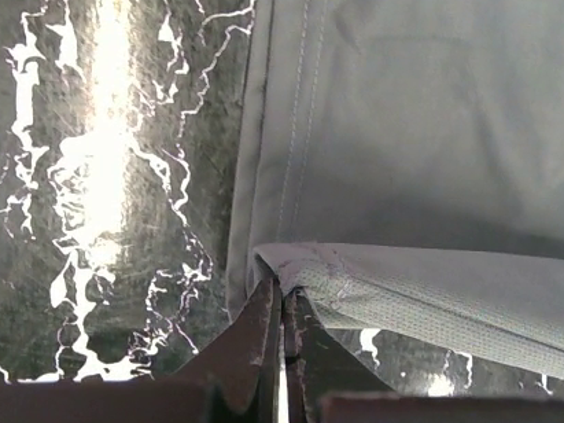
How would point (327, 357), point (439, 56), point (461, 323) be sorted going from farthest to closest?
1. point (439, 56)
2. point (461, 323)
3. point (327, 357)

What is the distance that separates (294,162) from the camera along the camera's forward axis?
22.2 centimetres

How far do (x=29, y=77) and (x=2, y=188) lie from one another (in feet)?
0.155

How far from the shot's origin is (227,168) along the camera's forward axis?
221mm

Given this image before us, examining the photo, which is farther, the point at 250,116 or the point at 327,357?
the point at 250,116

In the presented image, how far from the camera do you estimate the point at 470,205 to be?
23.5 cm

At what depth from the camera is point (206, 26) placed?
199 mm

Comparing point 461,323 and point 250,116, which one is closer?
point 461,323

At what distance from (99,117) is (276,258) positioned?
0.323 ft

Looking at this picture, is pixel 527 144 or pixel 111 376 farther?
pixel 111 376

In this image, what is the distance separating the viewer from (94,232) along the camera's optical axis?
0.227 m

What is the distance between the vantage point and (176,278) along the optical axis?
0.782 ft

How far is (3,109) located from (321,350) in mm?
170

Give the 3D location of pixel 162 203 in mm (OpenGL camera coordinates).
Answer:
(-50, 3, -224)

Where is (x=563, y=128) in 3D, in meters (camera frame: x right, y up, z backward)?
(0.120, 0.035, -0.226)

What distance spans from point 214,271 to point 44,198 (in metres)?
0.077

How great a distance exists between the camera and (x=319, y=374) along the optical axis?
8.2cm

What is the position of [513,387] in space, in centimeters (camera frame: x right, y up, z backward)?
(12.4, -9.5, -28.0)

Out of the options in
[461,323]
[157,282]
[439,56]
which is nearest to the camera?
[461,323]

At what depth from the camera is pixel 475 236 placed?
0.239m

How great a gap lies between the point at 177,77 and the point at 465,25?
0.371 ft

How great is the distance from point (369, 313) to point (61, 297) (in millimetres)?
140

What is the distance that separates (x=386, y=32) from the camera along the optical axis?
0.205 metres
